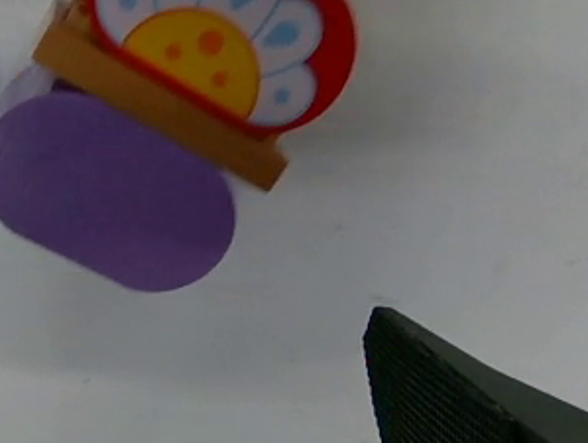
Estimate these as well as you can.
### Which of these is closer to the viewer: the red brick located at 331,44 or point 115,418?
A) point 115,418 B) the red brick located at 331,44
B

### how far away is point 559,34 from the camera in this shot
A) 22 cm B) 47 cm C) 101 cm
A

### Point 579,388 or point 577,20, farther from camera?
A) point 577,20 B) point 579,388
B

